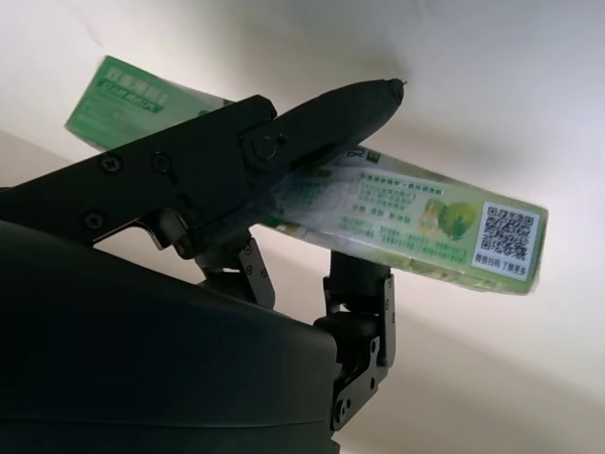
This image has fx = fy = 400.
[request] In this picture, how far from the camera is the spot at pixel (253, 23)? Use cm. Just the number.
[reply] 17.6
[request] Check whether the spot at pixel (331, 73) lies at a greater depth than the spot at pixel (504, 37). True or false?
[reply] true
[request] In terms of distance from the camera, does the spot at pixel (577, 23) exceed the spot at pixel (427, 25)? True or false?
[reply] false
[request] Distance between the spot at pixel (577, 23) and the spot at pixel (253, 23) please
Use cm. Just the number.
[reply] 12.4
[request] What is the true 3D distance from the spot at pixel (504, 37) to the spot at pixel (331, 73)? Use cm. Just the number.
[reply] 7.3
[request] Tell me the distance from the camera to the spot at pixel (579, 110). Use cm. Just the number.
[reply] 14.5
[request] distance camera the spot at pixel (252, 41)
Use cm. Just the number.
[reply] 18.6
[request] Now find how far the spot at pixel (579, 110) is from the spot at pixel (252, 41). Use cm. Just the number.
[reply] 14.0
